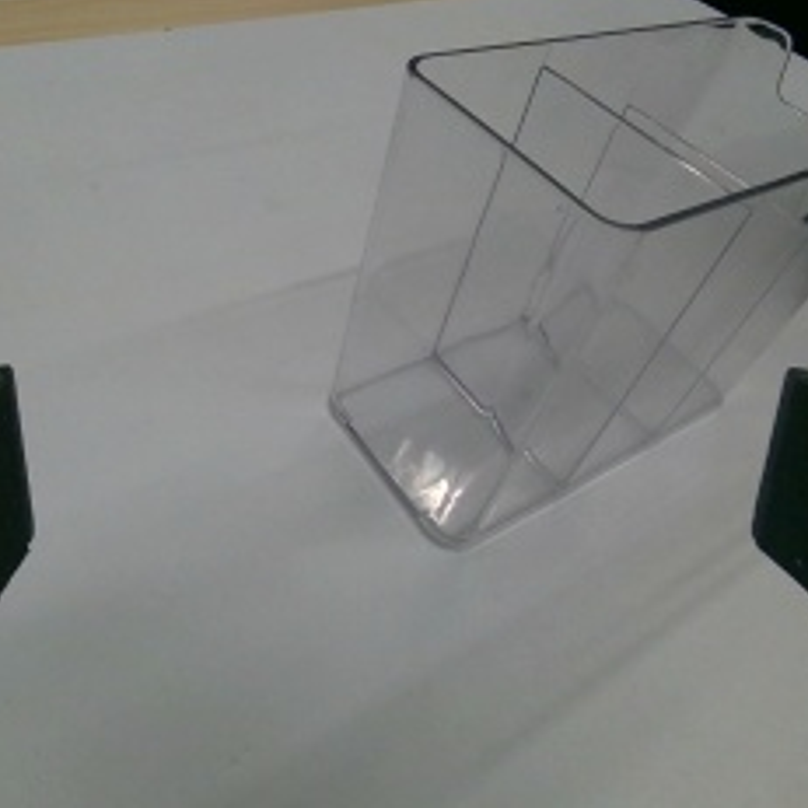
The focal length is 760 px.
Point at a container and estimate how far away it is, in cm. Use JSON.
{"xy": [648, 159], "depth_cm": 19.6}
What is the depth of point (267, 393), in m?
0.221
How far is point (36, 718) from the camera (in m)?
0.153
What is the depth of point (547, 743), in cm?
16.8
